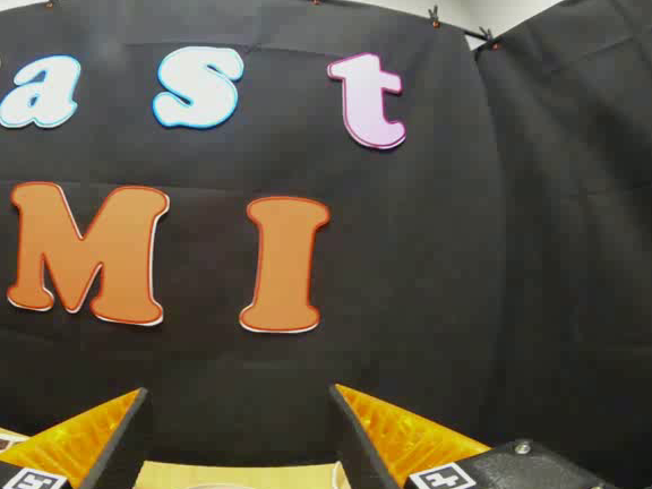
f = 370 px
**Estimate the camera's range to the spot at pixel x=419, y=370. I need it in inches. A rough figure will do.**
32 inches

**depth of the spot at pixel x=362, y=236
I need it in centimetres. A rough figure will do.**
76 centimetres

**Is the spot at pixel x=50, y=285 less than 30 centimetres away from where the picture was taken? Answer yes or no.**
No

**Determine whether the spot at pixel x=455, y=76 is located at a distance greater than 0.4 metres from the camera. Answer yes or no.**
Yes

